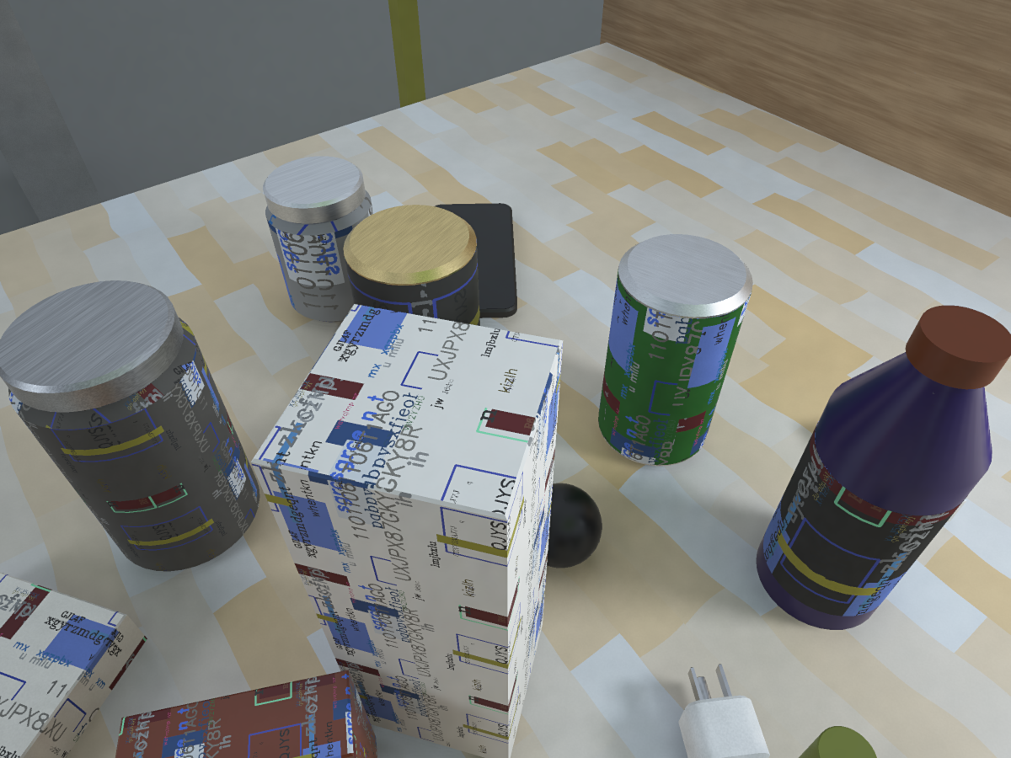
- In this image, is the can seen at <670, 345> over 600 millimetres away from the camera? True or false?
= False.
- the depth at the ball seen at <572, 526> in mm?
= 340
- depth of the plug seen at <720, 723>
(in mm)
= 288
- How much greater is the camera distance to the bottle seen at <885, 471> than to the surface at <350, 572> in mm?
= 55
